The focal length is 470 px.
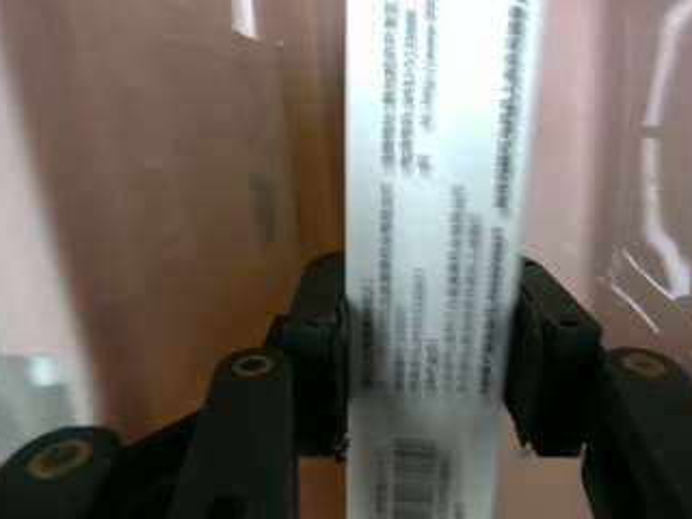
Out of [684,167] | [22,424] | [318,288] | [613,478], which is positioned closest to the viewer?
[613,478]

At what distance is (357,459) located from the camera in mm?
89

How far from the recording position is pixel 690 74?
5.60 inches

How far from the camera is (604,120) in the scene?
150 millimetres

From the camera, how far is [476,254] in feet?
0.234

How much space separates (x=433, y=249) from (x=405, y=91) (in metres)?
0.024

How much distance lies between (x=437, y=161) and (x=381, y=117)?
10 mm

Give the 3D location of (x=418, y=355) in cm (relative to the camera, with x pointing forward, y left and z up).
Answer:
(7.9, -1.2, -1.6)

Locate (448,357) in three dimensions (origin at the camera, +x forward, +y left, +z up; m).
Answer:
(0.078, -0.017, -0.016)

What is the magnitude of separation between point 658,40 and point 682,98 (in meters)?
0.020

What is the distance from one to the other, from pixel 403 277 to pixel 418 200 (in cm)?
1.3

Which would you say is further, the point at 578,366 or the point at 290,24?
the point at 290,24

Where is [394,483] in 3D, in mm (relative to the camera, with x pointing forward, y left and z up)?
(90, -10, -43)

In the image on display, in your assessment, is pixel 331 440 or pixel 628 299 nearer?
pixel 331 440

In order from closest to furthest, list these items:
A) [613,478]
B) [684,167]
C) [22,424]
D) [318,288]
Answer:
[613,478]
[318,288]
[684,167]
[22,424]

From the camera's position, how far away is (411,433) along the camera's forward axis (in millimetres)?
85

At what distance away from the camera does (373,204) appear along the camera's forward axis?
7.2cm

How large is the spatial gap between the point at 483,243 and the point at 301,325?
1.19 inches

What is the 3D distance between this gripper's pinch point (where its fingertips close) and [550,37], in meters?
0.098

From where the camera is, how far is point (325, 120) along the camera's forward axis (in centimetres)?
16.3

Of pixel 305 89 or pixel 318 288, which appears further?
pixel 305 89

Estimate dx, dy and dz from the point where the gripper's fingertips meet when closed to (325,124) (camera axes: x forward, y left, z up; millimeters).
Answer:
(52, 23, 53)

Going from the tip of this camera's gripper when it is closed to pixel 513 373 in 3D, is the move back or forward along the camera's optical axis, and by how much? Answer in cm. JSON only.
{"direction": "back", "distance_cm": 3.5}

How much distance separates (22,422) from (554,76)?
0.251 metres

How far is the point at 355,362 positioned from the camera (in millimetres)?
81

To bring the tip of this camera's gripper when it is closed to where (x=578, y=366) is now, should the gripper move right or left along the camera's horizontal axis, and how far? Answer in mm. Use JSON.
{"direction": "right", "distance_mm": 18}

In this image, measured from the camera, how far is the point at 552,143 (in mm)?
154
